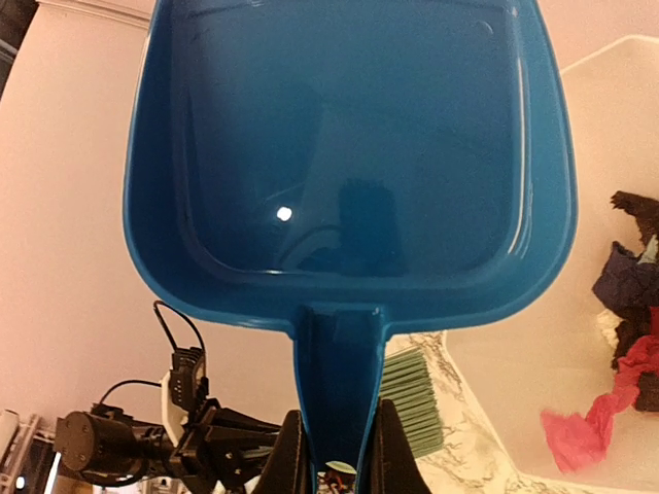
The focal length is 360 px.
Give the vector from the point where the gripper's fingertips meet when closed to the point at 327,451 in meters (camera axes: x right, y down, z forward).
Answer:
(0.000, -0.004, -0.021)

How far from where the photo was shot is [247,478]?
0.27 meters

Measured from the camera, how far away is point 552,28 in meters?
0.27

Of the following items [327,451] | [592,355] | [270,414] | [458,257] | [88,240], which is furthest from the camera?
[270,414]

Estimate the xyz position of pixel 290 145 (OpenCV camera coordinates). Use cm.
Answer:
(-0.9, -2.9, 10.3)

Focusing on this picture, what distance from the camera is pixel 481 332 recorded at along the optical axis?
489 mm

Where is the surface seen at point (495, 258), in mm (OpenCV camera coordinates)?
(52, 4, 97)

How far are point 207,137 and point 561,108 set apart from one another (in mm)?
106

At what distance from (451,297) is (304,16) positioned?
96 millimetres

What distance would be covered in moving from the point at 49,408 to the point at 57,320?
270mm

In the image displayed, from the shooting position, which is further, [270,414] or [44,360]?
[270,414]

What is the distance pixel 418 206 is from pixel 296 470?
3.00 inches

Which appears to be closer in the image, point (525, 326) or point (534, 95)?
point (534, 95)

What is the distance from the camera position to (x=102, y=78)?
23.06 inches

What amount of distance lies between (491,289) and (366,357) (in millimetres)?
39

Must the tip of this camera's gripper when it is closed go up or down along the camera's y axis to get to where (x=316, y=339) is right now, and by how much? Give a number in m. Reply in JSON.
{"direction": "up", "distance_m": 0.030}

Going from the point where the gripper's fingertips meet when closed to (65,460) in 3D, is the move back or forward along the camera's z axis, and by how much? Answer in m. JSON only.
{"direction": "forward", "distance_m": 0.129}

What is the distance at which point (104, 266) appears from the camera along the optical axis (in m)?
0.67

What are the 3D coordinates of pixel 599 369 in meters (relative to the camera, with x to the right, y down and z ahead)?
(0.321, 0.144, 0.304)

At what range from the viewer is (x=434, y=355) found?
1.850 feet

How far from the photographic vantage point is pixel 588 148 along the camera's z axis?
0.38 meters

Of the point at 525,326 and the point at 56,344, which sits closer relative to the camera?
the point at 525,326

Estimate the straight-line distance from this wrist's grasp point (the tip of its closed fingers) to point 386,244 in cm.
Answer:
5.5

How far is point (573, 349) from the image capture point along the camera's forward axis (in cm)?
34.7

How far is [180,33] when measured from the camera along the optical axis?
0.10 m

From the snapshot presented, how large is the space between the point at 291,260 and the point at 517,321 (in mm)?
450

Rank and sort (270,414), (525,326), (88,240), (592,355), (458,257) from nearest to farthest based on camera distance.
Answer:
(458,257) → (592,355) → (525,326) → (88,240) → (270,414)
